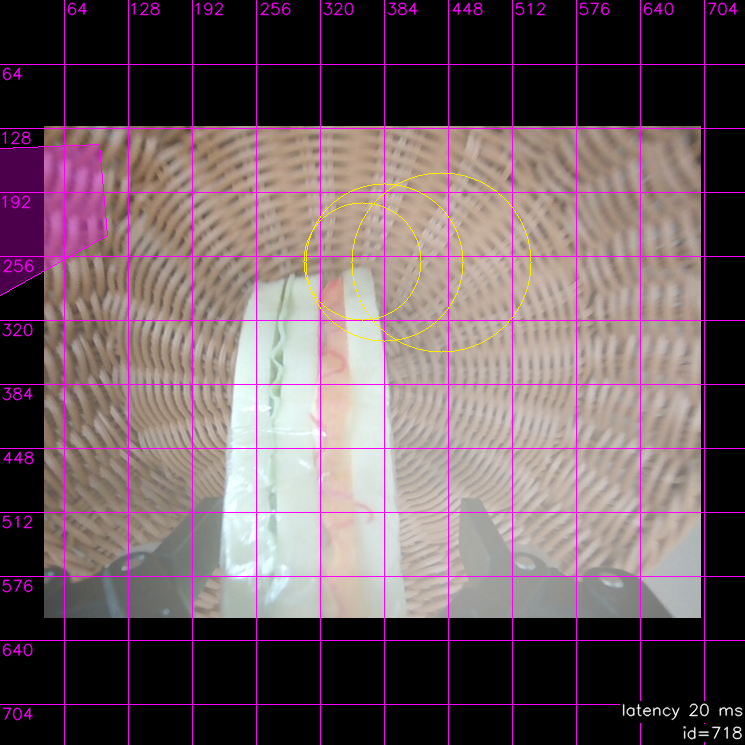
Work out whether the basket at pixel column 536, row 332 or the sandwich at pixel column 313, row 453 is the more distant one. the basket
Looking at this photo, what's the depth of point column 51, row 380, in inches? about 6.4 inches
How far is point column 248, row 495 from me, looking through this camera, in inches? about 4.4 inches
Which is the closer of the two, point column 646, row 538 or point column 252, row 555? point column 252, row 555
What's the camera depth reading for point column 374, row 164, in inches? about 6.0 inches
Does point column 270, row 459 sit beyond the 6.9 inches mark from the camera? nope
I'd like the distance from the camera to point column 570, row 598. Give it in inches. about 3.9 inches
